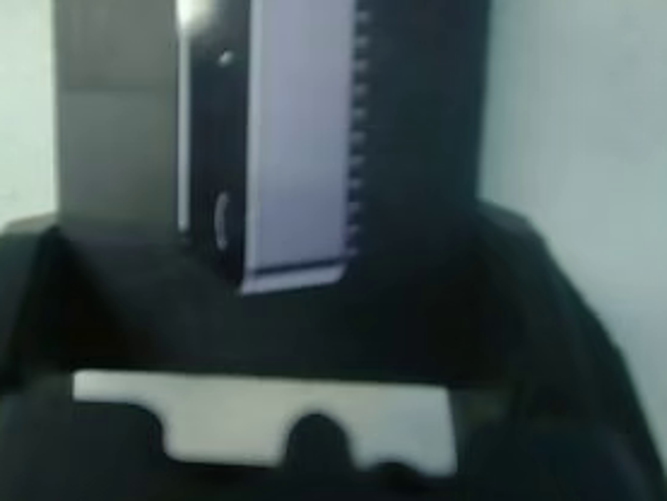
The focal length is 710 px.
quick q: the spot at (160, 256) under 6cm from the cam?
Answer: No
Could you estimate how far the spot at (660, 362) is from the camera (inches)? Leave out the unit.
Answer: 4.9
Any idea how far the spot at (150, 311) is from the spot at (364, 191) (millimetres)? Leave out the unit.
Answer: 35
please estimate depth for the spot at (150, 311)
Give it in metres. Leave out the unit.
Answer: 0.098
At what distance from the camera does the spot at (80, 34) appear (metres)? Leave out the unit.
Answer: 0.096
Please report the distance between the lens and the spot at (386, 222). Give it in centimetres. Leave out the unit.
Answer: 10.1
